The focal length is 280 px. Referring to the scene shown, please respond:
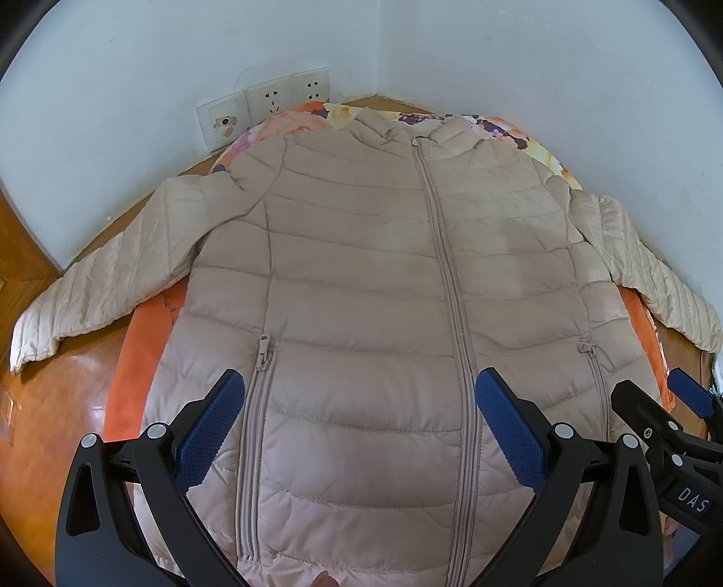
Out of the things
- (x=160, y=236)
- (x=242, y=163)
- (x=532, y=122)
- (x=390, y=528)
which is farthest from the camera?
(x=532, y=122)

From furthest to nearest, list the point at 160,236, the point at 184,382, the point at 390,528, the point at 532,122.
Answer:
1. the point at 532,122
2. the point at 160,236
3. the point at 184,382
4. the point at 390,528

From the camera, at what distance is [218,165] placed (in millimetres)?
315

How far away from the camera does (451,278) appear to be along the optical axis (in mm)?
213

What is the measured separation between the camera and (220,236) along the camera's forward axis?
217 mm

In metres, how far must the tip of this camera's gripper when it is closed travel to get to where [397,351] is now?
0.053

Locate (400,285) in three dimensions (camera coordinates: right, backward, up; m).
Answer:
(0.030, -0.208, 0.009)

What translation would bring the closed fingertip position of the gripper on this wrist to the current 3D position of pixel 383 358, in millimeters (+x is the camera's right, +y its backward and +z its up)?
(15, -44, -4)

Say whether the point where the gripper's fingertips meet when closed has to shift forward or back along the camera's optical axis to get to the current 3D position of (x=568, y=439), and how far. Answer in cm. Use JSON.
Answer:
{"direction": "back", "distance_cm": 7.6}

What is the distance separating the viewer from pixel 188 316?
18.6 centimetres

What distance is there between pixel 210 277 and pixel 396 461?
0.628 feet

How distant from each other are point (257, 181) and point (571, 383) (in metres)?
0.352

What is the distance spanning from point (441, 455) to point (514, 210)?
0.840 ft

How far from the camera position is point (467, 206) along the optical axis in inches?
10.37

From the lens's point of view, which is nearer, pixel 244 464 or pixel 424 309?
pixel 244 464

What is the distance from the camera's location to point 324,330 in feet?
0.606

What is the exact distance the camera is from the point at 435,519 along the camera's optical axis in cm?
11.7

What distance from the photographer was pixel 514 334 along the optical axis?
0.185m

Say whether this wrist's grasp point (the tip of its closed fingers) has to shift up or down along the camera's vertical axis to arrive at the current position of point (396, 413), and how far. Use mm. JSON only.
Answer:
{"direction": "down", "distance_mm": 34}

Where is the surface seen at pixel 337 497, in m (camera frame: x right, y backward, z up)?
(-0.012, -0.125, -0.111)

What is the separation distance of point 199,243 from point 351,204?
0.482 ft

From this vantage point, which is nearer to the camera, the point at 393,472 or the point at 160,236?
the point at 393,472

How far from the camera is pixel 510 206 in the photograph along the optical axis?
266 mm

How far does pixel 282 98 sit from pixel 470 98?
1.168 feet

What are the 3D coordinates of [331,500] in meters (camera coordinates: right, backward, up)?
(-0.016, -0.124, -0.113)

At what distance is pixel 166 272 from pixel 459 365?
0.809ft

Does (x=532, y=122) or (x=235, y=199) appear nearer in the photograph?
(x=235, y=199)
